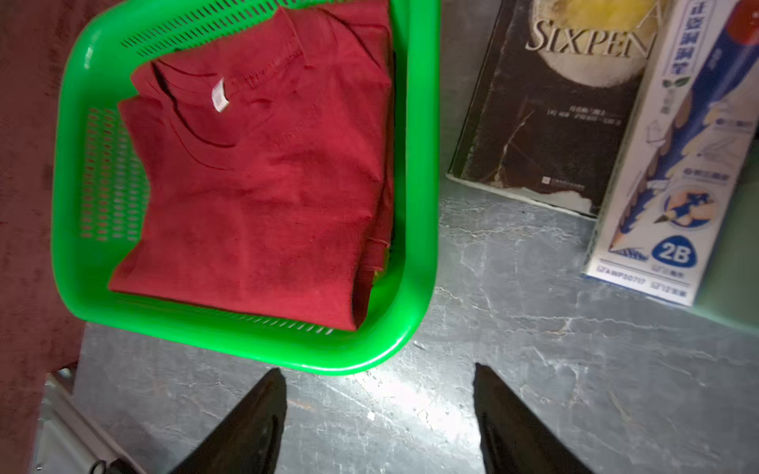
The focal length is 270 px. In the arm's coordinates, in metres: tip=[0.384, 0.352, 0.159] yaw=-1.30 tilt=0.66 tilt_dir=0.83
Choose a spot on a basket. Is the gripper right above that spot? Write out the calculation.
Basket: pixel (101, 188)
Going straight down, the gripper lands at: (413, 341)
Gap right in the picture ≈ -0.353 m
Gap up in the picture ≈ 0.109 m
Picture right, in the arm's axes = (cos(yaw), sin(yaw)) = (cos(-1.30), sin(-1.30)) = (0.267, -0.964)
Picture up, in the arm's axes = (-sin(yaw), cos(yaw)) = (0.964, 0.267)
Move = gap right × picture right + gap up × picture up = -0.353 × (0.267, -0.964) + 0.109 × (0.964, 0.267) = (0.011, 0.369) m
Goal = tip + move = (0.384, 0.352) + (0.011, 0.369) = (0.395, 0.721) m
Distance to move = √(0.011² + 0.369²) = 0.369 m
Lined up (within 0.02 m)? 0.369 ≥ 0.02, so no
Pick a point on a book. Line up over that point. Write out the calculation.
Book: pixel (567, 53)
Going straight down, the gripper lands at: (413, 341)
Gap right in the picture ≈ 0.094 m
Gap up in the picture ≈ 0.177 m
Picture right, in the arm's axes = (cos(yaw), sin(yaw)) = (cos(-1.30), sin(-1.30)) = (0.267, -0.964)
Picture up, in the arm's axes = (-sin(yaw), cos(yaw)) = (0.964, 0.267)
Move = gap right × picture right + gap up × picture up = 0.094 × (0.267, -0.964) + 0.177 × (0.964, 0.267) = (0.196, -0.043) m
Goal = tip + move = (0.384, 0.352) + (0.196, -0.043) = (0.580, 0.309) m
Distance to move = √(0.196² + (-0.043)²) = 0.201 m
Lined up already (within 0.02 m)? 0.201 ≥ 0.02, so no
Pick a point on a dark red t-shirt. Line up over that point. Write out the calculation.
Dark red t-shirt: pixel (267, 226)
Going straight down, the gripper lands at: (413, 341)
Gap right in the picture ≈ -0.125 m
Gap up in the picture ≈ 0.065 m
Picture right, in the arm's axes = (cos(yaw), sin(yaw)) = (cos(-1.30), sin(-1.30)) = (0.267, -0.964)
Picture up, in the arm's axes = (-sin(yaw), cos(yaw)) = (0.964, 0.267)
Move = gap right × picture right + gap up × picture up = -0.125 × (0.267, -0.964) + 0.065 × (0.964, 0.267) = (0.029, 0.138) m
Goal = tip + move = (0.384, 0.352) + (0.029, 0.138) = (0.413, 0.490) m
Distance to move = √(0.029² + 0.138²) = 0.141 m
Lined up already (within 0.02 m)? 0.141 ≥ 0.02, so no
